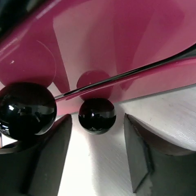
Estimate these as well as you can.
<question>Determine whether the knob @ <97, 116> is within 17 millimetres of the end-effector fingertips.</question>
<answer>no</answer>
